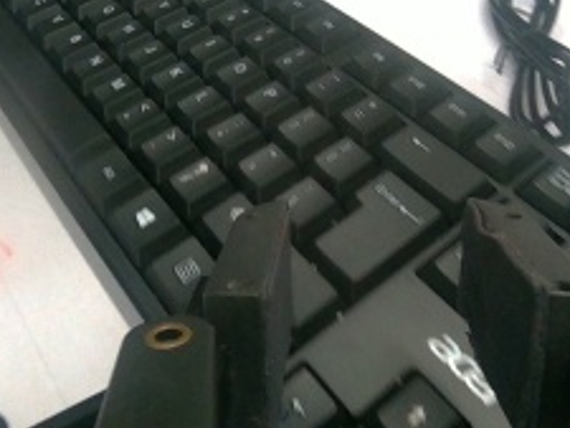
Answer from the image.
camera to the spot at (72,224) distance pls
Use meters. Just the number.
0.190

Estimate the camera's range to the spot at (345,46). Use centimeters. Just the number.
20.6

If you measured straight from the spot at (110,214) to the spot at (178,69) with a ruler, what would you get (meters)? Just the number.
0.065

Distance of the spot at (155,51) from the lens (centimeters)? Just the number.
21.2

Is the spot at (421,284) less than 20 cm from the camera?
Yep

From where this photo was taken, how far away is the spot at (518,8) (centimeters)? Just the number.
24.5

